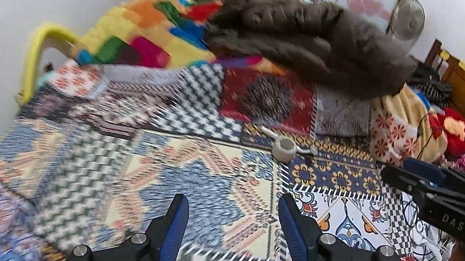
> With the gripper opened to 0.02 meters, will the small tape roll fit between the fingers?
no
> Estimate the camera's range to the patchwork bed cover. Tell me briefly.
I'd estimate 0.281 meters.
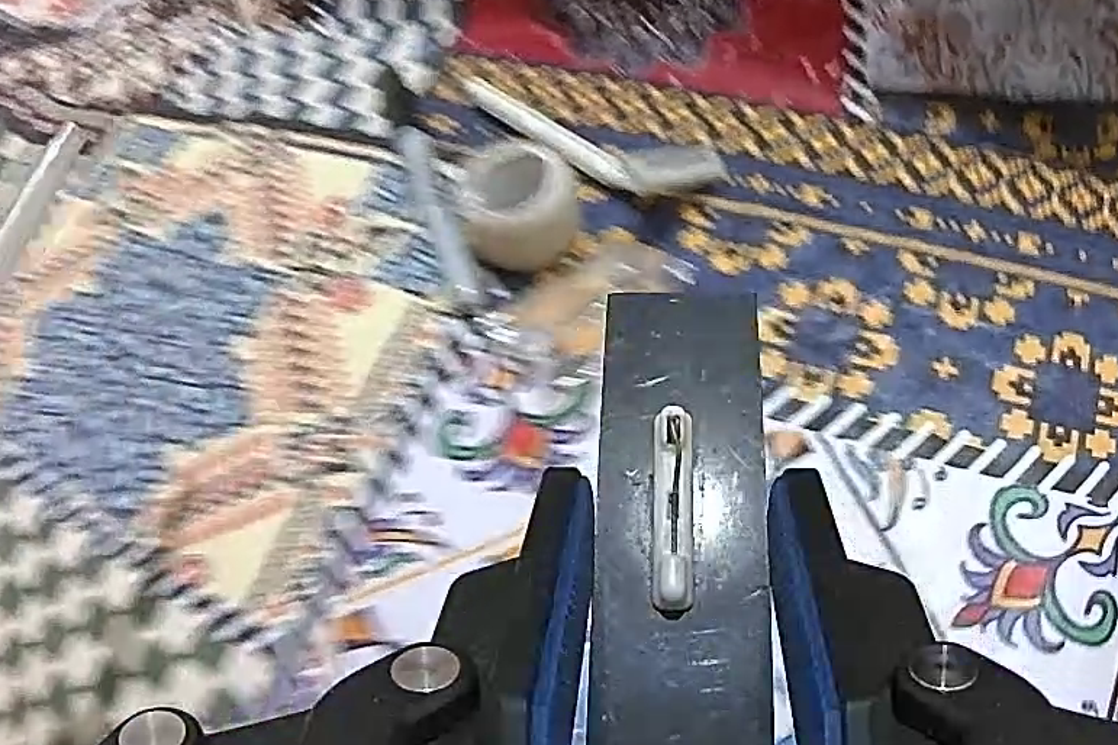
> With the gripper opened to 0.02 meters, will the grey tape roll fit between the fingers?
no
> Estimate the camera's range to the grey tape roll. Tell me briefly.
I'd estimate 0.283 meters.
